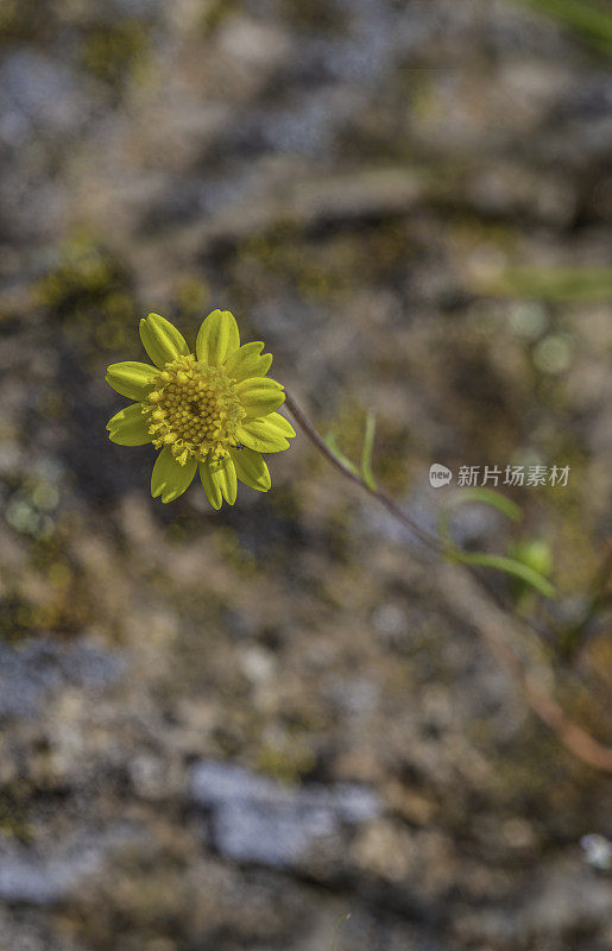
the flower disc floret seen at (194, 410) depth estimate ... 94mm
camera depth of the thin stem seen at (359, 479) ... 99mm
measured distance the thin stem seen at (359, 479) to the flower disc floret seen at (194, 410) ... 18mm
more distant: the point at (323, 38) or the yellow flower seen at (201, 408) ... the point at (323, 38)
